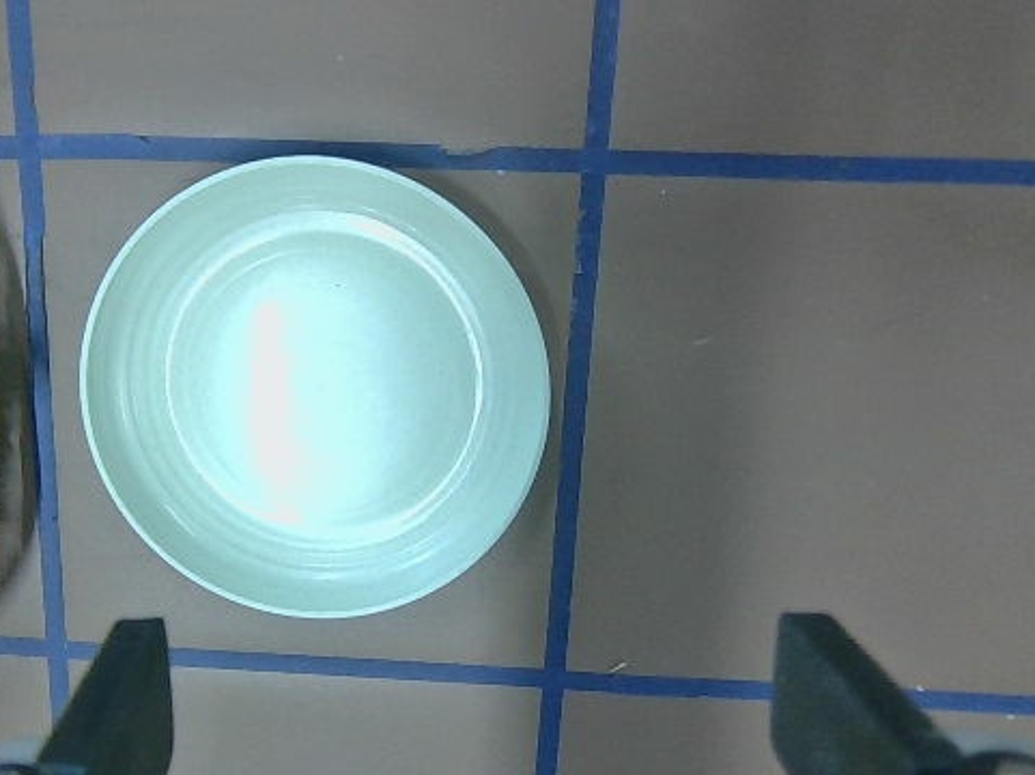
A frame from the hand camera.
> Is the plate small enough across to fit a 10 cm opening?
No.
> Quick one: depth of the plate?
43.5 cm.
